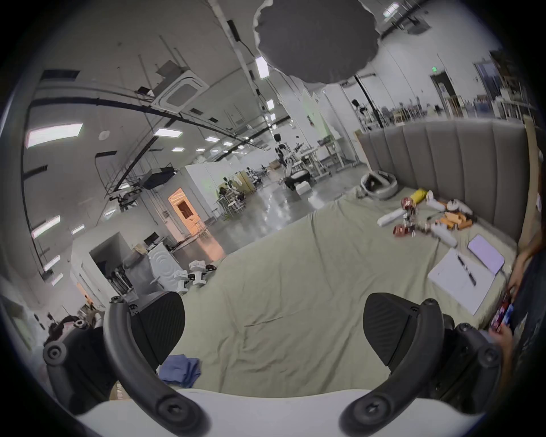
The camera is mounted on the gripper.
> How far off is pixel 183,338 from whoever took this picture, in meters?
0.60 metres
> Which is the closer of the two, pixel 160,200 or pixel 340,136?
pixel 340,136
> the depth at pixel 184,222, in meters?
7.11 metres
> Is pixel 364,208 farther from the camera than pixel 282,152, or is it the other way around?
pixel 282,152
> Let me know the depth of pixel 275,271. I need it in meters.
0.80 metres
